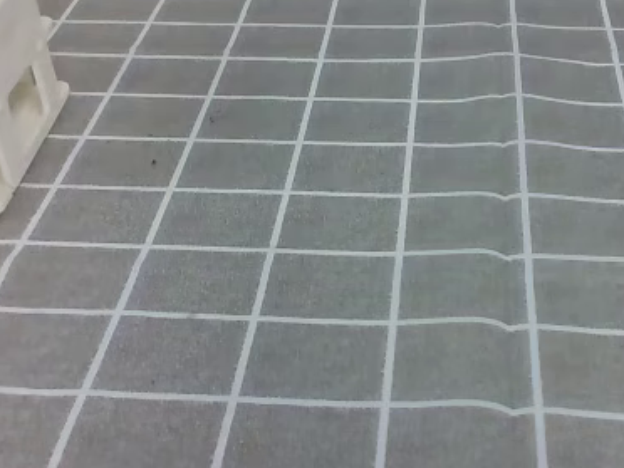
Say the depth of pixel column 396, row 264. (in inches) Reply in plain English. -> Pixel column 396, row 264 is at a depth of 14.4 in.
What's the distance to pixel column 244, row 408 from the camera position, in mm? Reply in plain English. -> From where the picture was taken, pixel column 244, row 408 is about 311 mm away.
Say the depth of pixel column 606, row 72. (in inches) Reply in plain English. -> In camera coordinates, pixel column 606, row 72 has a depth of 18.7 in.
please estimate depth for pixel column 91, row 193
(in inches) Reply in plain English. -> The depth of pixel column 91, row 193 is 16.3 in.
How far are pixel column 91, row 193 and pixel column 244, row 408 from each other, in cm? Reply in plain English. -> In the real scene, pixel column 91, row 193 and pixel column 244, row 408 are separated by 14.1 cm, point to point.
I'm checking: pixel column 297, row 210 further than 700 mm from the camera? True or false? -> False
